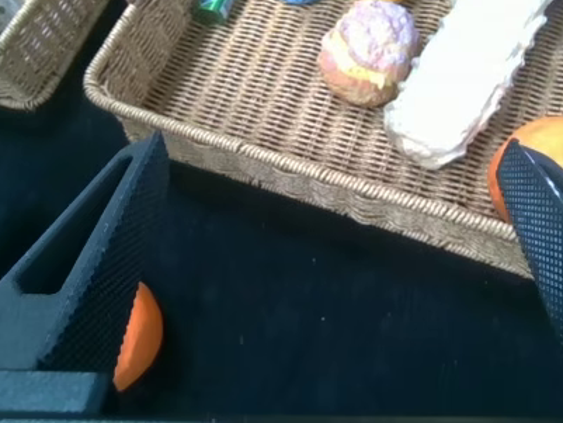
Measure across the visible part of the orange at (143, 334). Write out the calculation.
Physical size ≈ 5.3 cm
Opposite edges: (129, 385), (154, 299)
Size in pixels = √((154 − 129)² + (385 − 299)²) = 90 px
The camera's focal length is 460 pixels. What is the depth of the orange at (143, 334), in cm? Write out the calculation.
Depth = focal length × physical size ÷ size in pixels = 460 × 5.3 ÷ 90 = 27.1 cm
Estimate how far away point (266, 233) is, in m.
0.333
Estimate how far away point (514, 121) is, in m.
0.345
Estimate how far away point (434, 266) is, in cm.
31.1
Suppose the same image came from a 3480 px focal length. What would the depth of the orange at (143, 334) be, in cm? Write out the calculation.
Depth = focal length × physical size ÷ size in pixels = 3480 × 5.3 ÷ 90 = 204.9 cm
